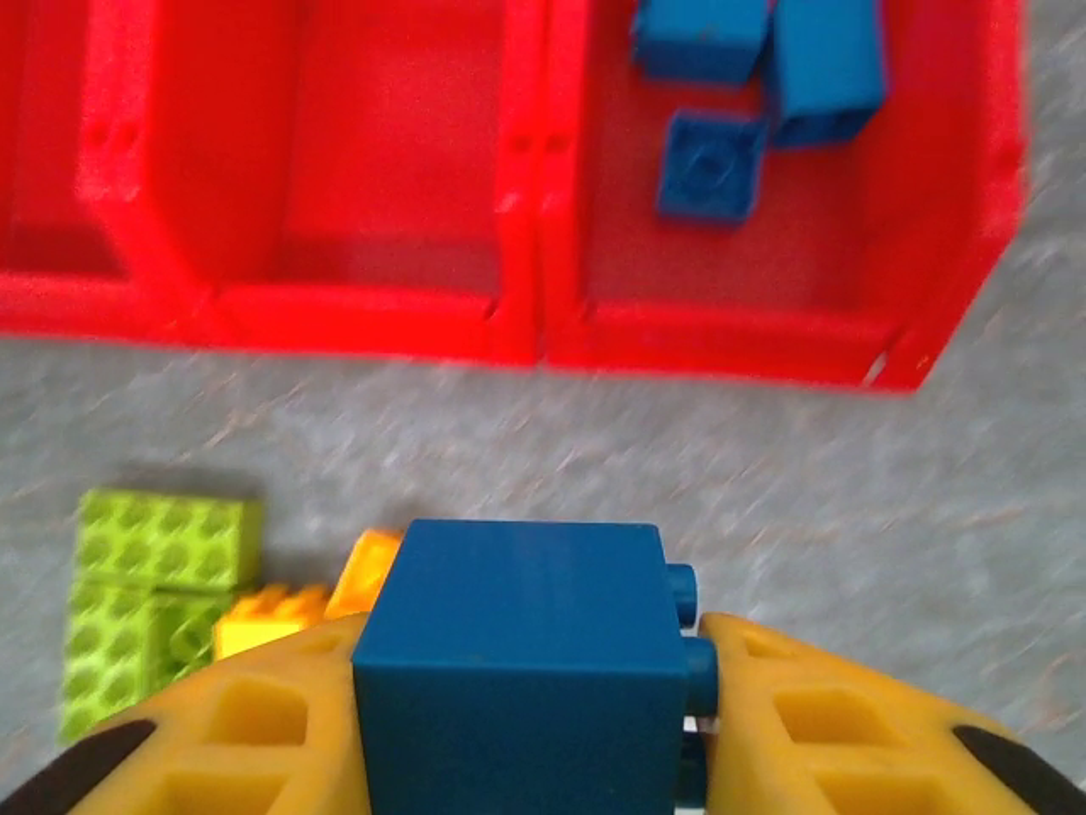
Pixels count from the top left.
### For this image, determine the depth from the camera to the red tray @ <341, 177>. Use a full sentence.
The camera sees the red tray @ <341, 177> at a depth of 25.9 cm.

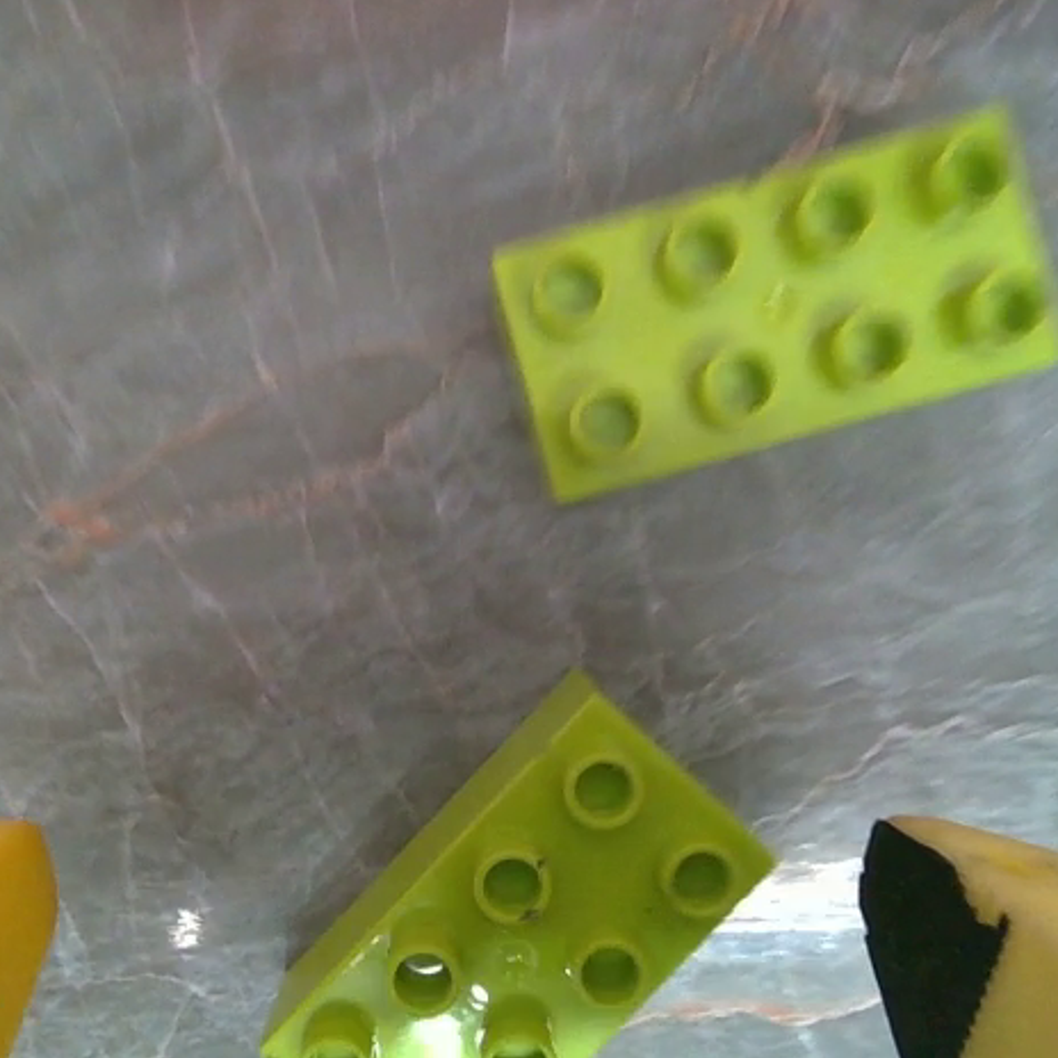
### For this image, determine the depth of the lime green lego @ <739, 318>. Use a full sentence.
The camera sees the lime green lego @ <739, 318> at a depth of 10.8 cm.

